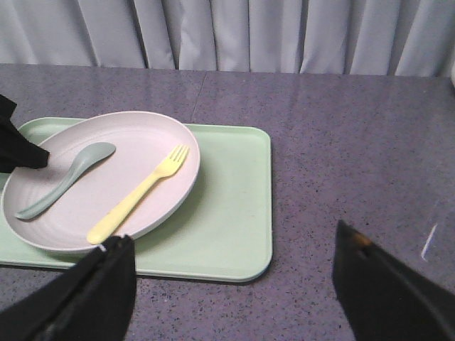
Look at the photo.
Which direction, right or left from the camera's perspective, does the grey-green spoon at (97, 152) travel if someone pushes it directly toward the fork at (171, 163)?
right
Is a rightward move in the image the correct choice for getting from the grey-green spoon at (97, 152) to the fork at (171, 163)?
yes
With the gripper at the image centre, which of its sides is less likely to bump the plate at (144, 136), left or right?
right
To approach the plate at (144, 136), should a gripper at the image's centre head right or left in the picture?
left
